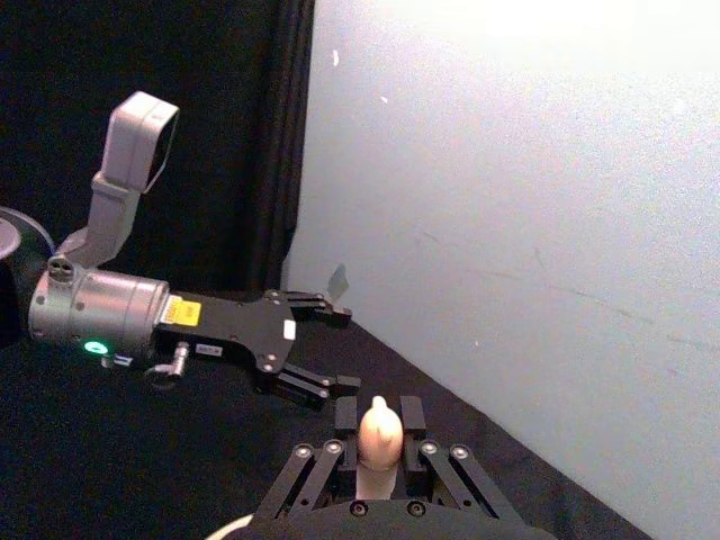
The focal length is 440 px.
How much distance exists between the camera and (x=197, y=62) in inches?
32.67

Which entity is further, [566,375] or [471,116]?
[471,116]

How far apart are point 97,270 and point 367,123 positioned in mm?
540

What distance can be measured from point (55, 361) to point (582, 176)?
1.936ft

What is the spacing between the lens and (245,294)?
820mm

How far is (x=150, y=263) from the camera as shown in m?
0.878

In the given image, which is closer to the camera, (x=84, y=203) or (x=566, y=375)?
(x=566, y=375)

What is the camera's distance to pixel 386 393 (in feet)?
1.777

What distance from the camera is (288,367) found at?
1.008 feet

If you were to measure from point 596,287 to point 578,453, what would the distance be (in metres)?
0.167

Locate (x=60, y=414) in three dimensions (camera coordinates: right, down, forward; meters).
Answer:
(-0.273, 0.132, 0.402)

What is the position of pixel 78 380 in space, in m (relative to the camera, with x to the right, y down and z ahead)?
(-0.291, 0.115, 0.457)

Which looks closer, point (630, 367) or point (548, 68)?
point (630, 367)

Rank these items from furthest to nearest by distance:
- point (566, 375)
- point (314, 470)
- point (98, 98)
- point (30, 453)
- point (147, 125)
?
point (98, 98)
point (566, 375)
point (30, 453)
point (147, 125)
point (314, 470)

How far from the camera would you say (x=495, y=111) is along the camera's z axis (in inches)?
20.60

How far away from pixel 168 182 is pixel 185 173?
0.037m

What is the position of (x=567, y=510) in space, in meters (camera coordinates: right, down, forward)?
(0.185, 0.212, 0.388)

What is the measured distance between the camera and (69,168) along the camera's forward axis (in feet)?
2.507

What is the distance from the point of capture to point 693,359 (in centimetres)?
35.8

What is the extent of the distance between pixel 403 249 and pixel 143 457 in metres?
0.429

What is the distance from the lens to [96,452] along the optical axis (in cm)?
36.4

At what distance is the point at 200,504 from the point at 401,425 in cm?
25.8

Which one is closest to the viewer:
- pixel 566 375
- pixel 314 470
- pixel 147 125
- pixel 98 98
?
pixel 314 470
